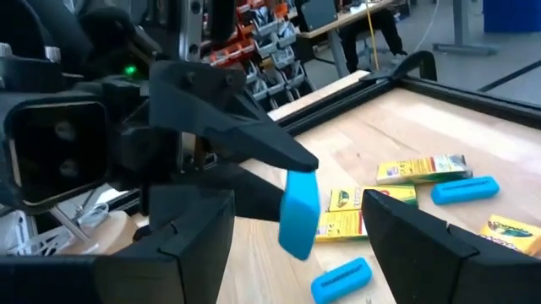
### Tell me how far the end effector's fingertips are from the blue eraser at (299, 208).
2cm

